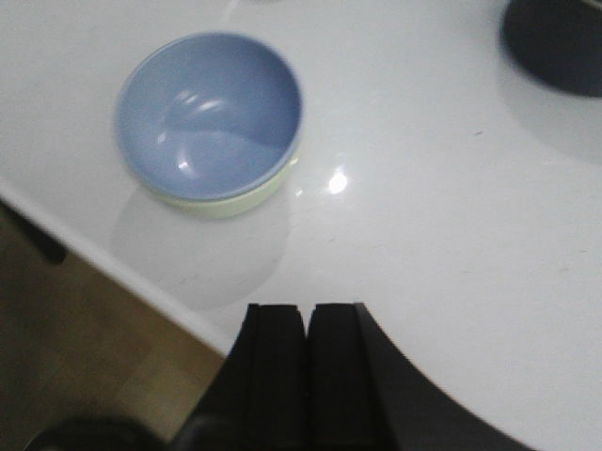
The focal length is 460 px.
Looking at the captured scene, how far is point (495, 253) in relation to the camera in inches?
14.33

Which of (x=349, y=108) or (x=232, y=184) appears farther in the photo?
(x=349, y=108)

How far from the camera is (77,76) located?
45.1 cm

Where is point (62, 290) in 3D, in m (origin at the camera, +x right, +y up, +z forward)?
(-0.582, -0.189, 1.156)

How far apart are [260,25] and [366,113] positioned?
158 mm

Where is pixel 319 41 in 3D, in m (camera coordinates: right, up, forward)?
(0.022, 0.179, 0.480)

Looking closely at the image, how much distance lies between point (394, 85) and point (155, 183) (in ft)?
0.84

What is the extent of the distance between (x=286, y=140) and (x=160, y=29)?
0.23 metres

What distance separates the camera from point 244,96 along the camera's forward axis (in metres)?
0.39

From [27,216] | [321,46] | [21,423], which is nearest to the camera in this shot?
[27,216]

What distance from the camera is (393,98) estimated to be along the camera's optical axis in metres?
0.44

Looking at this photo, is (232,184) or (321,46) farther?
(321,46)

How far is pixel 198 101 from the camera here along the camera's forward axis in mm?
388

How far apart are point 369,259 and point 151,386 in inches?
33.86

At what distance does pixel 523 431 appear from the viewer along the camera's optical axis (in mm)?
302

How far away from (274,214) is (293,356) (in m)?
0.29

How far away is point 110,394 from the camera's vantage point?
1038 millimetres

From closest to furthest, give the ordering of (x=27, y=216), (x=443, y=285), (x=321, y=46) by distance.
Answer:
(x=443, y=285)
(x=27, y=216)
(x=321, y=46)

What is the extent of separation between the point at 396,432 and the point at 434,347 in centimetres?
27.8

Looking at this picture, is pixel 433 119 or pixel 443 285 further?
pixel 433 119

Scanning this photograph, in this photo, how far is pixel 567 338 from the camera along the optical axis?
332 mm

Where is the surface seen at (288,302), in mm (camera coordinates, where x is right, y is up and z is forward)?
(-7, -65, 343)

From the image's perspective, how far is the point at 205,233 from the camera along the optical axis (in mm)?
370
